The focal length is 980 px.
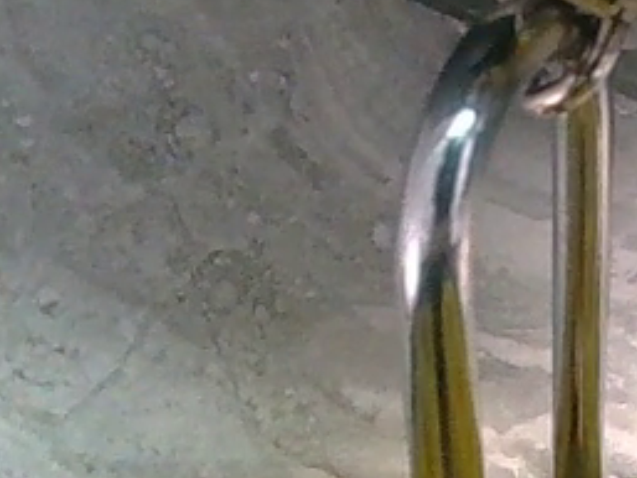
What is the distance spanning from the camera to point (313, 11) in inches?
4.43

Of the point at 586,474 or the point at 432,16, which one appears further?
the point at 432,16

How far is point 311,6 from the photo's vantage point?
113mm

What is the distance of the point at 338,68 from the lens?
0.373 feet

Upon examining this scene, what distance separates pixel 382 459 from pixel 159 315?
0.103ft

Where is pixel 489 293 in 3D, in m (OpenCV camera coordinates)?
(0.021, 0.007, 0.118)

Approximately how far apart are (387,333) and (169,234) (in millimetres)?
28

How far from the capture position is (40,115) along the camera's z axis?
114 millimetres

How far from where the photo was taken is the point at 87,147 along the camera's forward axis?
115mm

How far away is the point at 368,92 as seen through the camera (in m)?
0.114

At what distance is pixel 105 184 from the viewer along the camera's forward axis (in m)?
0.115

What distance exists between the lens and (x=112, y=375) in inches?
4.65

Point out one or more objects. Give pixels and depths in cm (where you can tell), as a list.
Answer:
- shackle [439, 323]
- bench [13, 199]: 11.5 cm

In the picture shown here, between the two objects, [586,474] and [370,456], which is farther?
[370,456]

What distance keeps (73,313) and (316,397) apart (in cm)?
2.9

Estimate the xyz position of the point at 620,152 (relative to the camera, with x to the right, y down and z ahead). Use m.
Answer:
(0.037, -0.011, 0.115)
